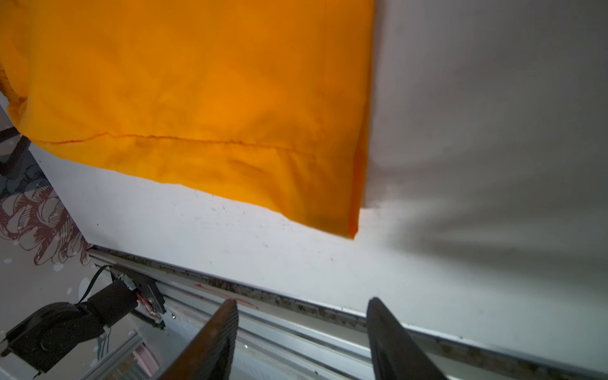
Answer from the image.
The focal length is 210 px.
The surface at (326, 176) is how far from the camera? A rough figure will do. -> 0.11 meters
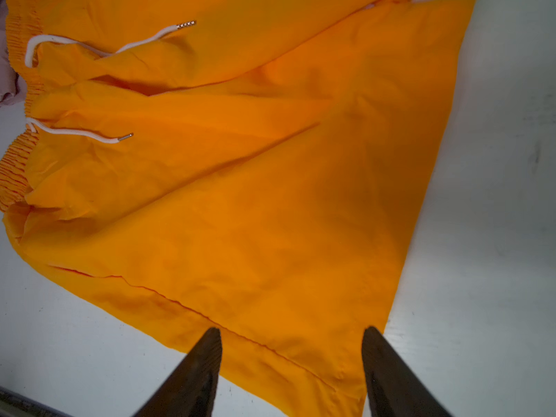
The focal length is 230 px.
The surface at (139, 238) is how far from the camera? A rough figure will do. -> 0.24 meters
